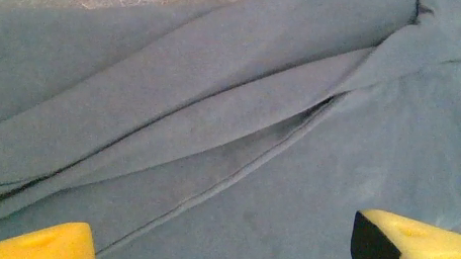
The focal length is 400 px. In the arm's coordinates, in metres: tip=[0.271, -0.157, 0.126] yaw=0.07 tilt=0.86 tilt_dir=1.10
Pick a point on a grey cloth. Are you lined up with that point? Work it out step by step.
Grey cloth: at (217, 138)
Where the gripper would land if it went straight down: (103, 210)
Error right in the image ~ 0.062 m
Error up in the image ~ 0.038 m
Image right, in the arm's axes = (cos(yaw), sin(yaw)) = (cos(0.07), sin(0.07)) = (0.998, 0.070)
Image up, in the arm's axes = (-sin(yaw), cos(yaw)) = (-0.070, 0.998)
Move = error right * image right + error up * image up = 0.062 * (0.998, 0.070) + 0.038 * (-0.070, 0.998) = (0.059, 0.042) m
New position = tip + move = (0.271, -0.157) + (0.059, 0.042) = (0.330, -0.115) m
Distance to move = sqrt(0.059**2 + 0.042**2) = 0.072 m
Lined up (within 0.02 m)? 0.072 >= 0.02, so no
